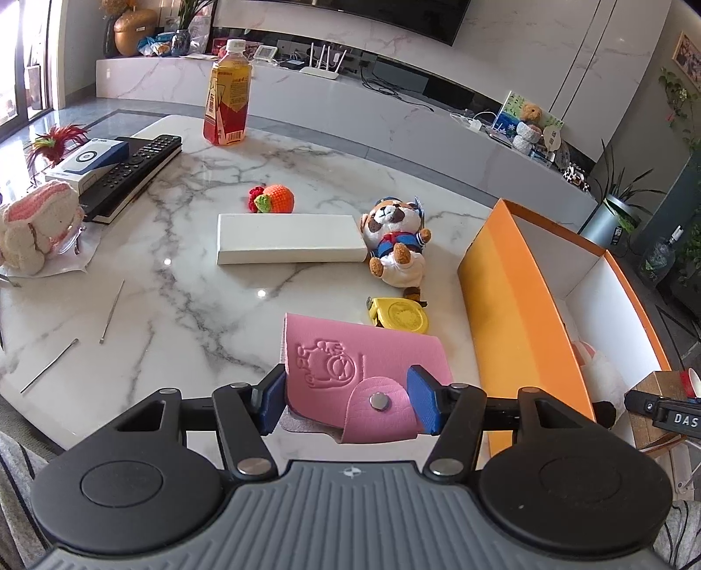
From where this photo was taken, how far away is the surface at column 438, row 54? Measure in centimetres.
about 137.5 cm

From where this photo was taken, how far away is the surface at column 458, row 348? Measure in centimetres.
about 32.1 cm

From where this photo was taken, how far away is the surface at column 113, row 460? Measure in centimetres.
about 5.1 cm

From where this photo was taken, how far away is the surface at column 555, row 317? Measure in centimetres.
about 20.5 cm

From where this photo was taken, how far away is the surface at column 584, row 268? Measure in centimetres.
about 39.0 cm

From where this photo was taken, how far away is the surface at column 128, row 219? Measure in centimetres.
about 31.3 cm

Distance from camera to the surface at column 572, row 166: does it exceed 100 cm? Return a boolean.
true

